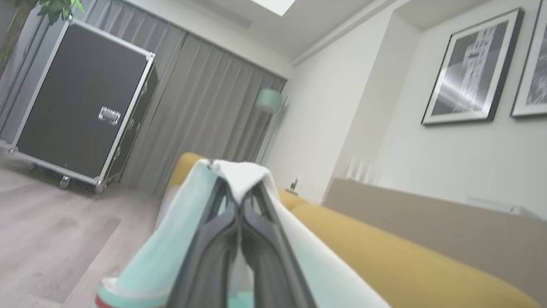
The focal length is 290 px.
> i need the depth for the black wheeled case at (85, 105)
a: 11.8 ft b: 7.1 ft
b
> Find the distance between the surface at (155, 10) and the camera.
a: 10.9 ft b: 20.0 ft
a
> camera to the surface at (66, 51) distance pls
a: 2.8 ft b: 1.8 ft c: 6.9 ft d: 4.4 ft
c
